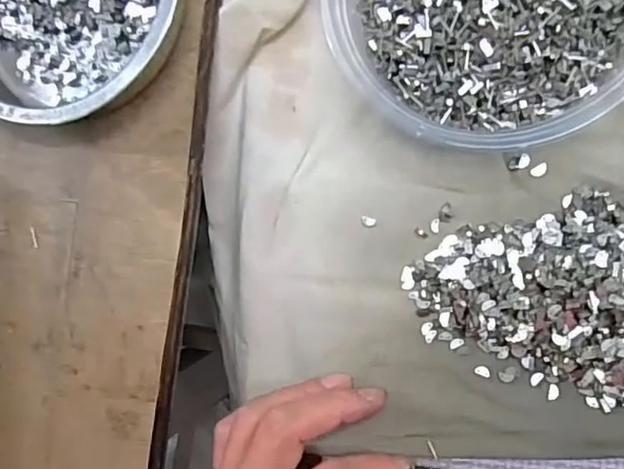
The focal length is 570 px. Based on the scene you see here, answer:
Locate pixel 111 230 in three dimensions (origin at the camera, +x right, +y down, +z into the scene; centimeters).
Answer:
(-9.2, -0.1, 26.9)

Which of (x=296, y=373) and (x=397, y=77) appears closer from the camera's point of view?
(x=397, y=77)

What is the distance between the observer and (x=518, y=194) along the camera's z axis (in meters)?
0.254

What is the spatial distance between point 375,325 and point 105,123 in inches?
6.22

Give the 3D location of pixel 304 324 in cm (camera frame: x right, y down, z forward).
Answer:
(-0.4, 4.5, 27.5)

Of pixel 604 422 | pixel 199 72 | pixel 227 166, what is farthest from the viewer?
pixel 227 166

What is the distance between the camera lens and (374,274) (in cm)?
26.7

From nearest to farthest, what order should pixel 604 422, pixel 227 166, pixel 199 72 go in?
pixel 604 422
pixel 199 72
pixel 227 166

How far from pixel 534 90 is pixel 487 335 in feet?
0.341

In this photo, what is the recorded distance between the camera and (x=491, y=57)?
8.84 inches

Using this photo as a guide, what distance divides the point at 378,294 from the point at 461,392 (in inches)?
2.29

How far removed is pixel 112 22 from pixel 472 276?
20.1cm

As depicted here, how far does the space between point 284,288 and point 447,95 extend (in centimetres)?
11.7

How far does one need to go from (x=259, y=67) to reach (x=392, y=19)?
0.286ft

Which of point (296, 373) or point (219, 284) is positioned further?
point (219, 284)

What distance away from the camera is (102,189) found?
0.895ft

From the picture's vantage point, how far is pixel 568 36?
8.86 inches

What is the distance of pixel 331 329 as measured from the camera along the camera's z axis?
0.884ft

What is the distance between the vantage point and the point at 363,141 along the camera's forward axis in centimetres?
27.7

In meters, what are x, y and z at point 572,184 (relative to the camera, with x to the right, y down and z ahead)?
(0.115, -0.021, 0.249)

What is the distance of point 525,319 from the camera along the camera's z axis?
0.240 metres

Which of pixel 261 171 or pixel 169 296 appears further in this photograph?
pixel 261 171

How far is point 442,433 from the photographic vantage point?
25.3 centimetres
